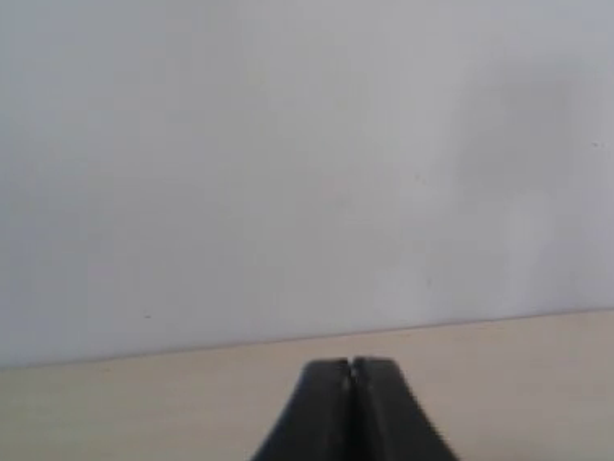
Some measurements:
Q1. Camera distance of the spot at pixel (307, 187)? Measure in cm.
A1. 67.8 cm

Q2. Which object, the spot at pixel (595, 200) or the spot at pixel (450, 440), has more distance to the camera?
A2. the spot at pixel (595, 200)

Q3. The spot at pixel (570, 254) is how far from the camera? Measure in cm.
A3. 73.7 cm

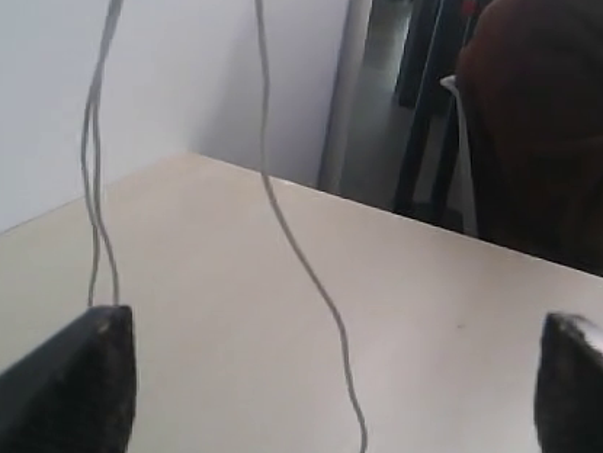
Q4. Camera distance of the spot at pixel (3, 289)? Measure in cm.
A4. 57.8 cm

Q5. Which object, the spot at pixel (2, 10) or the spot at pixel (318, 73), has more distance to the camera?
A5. the spot at pixel (318, 73)

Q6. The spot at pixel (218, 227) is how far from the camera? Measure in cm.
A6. 72.9 cm

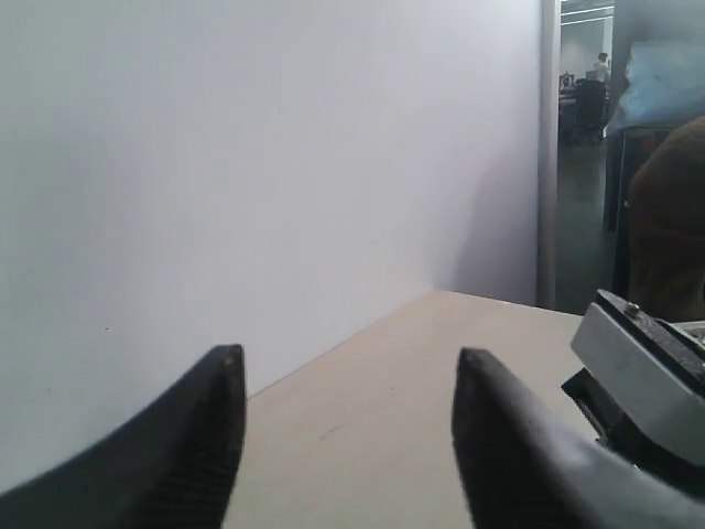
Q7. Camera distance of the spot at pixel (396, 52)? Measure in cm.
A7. 87.3 cm

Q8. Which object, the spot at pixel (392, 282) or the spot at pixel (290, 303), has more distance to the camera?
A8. the spot at pixel (392, 282)

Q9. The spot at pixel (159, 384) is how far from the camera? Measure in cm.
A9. 60.3 cm

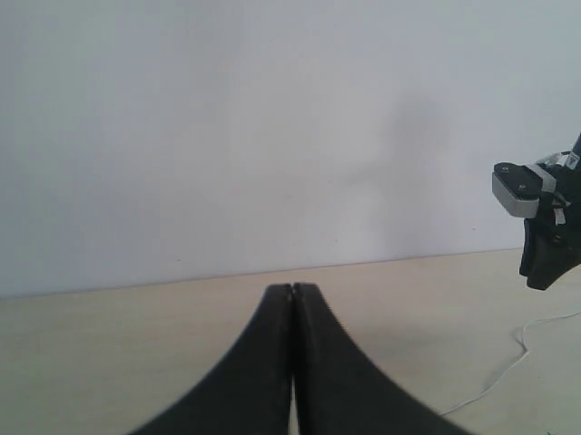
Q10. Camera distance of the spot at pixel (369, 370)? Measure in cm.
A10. 7.7 cm

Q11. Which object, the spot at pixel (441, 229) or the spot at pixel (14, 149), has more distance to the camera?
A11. the spot at pixel (441, 229)

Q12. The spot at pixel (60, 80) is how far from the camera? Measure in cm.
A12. 58.1 cm

